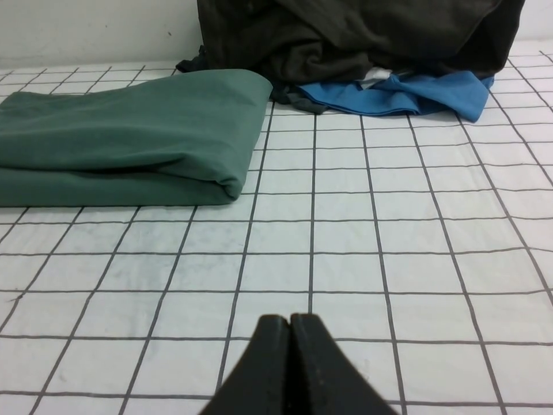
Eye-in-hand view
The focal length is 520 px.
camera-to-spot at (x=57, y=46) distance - 0.747m.
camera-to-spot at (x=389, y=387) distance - 0.276m.
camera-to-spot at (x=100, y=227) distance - 0.416m.
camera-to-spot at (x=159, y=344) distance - 0.308m.
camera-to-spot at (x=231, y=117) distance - 0.489m.
